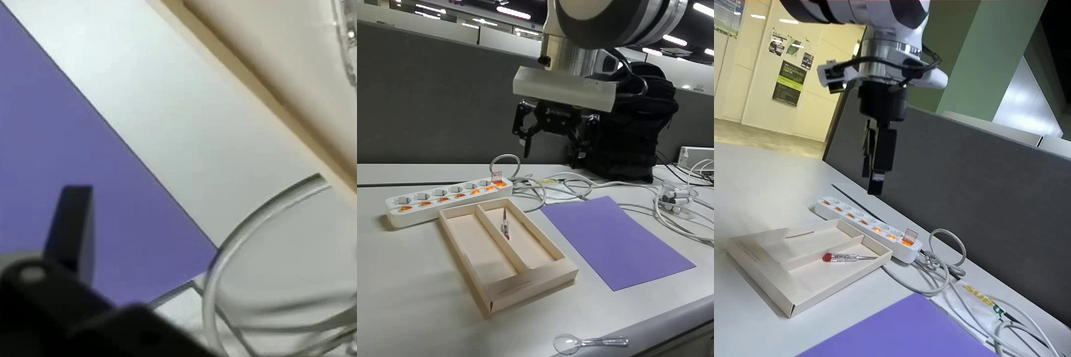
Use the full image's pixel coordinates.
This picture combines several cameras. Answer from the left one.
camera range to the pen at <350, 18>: 32.8 centimetres.
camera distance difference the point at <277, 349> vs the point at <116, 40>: 13.7 centimetres.
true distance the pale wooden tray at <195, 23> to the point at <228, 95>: 5.9 centimetres.
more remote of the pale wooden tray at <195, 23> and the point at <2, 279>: The pale wooden tray at <195, 23>.
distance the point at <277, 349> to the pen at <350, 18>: 25.4 centimetres.
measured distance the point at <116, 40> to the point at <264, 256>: 17.4 centimetres.
